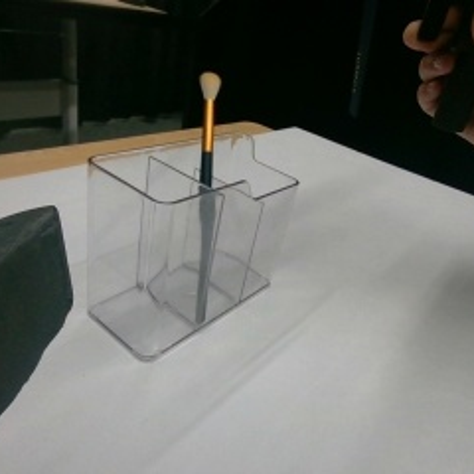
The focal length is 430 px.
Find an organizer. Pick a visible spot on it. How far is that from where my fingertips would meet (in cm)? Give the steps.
Where the fingertips would meet: pixel (269, 218), depth ≈ 10.8 cm
Organizer: pixel (184, 237), depth ≈ 21.6 cm
Forward = object depth - fingertip depth = 21.6 - 10.8 = 10.8 cm
Right of the fingertips ≈ -3.8 cm
Down from the fingertips ≈ 0.5 cm
Straight-line distance = sqrt(forward^2 + right^2 + down^2) = sqrt(10.8^2 + (-3.8)^2 + 0.5^2) = 11.5 cm
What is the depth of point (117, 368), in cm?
23.6
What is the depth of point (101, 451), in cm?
19.3
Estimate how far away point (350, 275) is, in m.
0.370
